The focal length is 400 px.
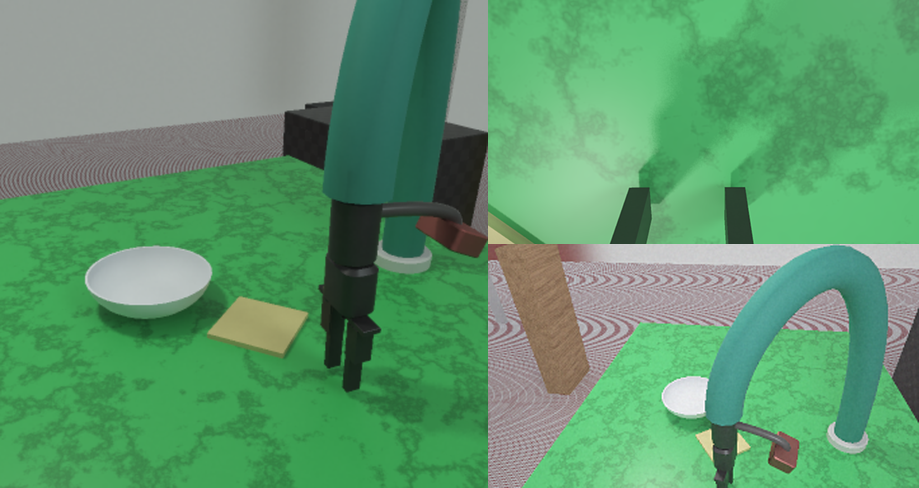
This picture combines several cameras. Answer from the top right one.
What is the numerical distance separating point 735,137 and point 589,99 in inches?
2.47

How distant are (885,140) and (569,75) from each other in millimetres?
133

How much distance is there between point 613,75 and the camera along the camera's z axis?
0.527 feet

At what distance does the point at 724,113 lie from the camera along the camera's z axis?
0.540 ft

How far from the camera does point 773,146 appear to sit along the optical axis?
0.555ft

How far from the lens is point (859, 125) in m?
0.164

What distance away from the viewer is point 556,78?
162 mm

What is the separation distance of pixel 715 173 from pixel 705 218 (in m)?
0.024

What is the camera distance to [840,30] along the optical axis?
151mm

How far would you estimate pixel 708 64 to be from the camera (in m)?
0.158

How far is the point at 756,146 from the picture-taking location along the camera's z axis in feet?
0.556

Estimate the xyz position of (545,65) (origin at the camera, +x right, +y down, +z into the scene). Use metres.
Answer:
(-0.063, -0.023, 0.160)

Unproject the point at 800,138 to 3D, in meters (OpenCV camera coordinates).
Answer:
(0.041, 0.007, 0.167)

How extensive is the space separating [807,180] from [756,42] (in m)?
0.065

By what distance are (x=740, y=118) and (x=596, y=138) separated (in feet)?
0.201

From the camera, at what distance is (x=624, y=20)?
15.3 cm

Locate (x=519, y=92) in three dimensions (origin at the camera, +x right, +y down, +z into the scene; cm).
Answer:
(-7.5, -1.2, 16.5)

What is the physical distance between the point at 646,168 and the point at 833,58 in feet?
0.296
